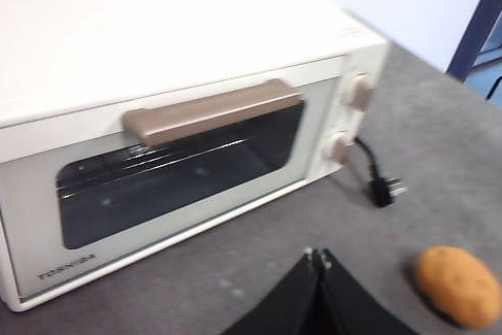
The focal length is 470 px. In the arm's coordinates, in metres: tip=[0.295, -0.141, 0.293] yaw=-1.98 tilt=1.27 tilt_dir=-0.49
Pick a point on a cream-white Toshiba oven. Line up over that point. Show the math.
Cream-white Toshiba oven: at (167, 103)
Spot straight below the gripper: below the picture
Offset right in the picture ≈ -0.085 m
Offset up in the picture ≈ 0.199 m
Picture right, in the arm's axes = (cos(yaw), sin(yaw)) = (cos(-1.98), sin(-1.98)) = (-0.398, -0.917)
Picture up, in the arm's axes = (-sin(yaw), cos(yaw)) = (0.917, -0.398)
Move = offset right × picture right + offset up × picture up = -0.085 × (-0.398, -0.917) + 0.199 × (0.917, -0.398) = (0.216, -0.001) m
Target = tip + move = (0.295, -0.141) + (0.216, -0.001) = (0.511, -0.142) m
Distance to move = √(0.216² + (-0.001)²) = 0.216 m
Already lined up (within 0.02 m)? 0.216 ≥ 0.02, so no
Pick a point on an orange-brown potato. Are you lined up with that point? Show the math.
Orange-brown potato: at (457, 283)
Spot straight below the gripper: below the picture
Offset right in the picture ≈ 0.195 m
Offset up in the picture ≈ 0.214 m
Picture right, in the arm's axes = (cos(yaw), sin(yaw)) = (cos(-1.98), sin(-1.98)) = (-0.398, -0.917)
Picture up, in the arm's axes = (-sin(yaw), cos(yaw)) = (0.917, -0.398)
Move = offset right × picture right + offset up × picture up = 0.195 × (-0.398, -0.917) + 0.214 × (0.917, -0.398) = (0.119, -0.264) m
Target = tip + move = (0.295, -0.141) + (0.119, -0.264) = (0.414, -0.405) m
Distance to move = √(0.119² + (-0.264)²) = 0.290 m
Lined up (within 0.02 m)? 0.290 ≥ 0.02, so no
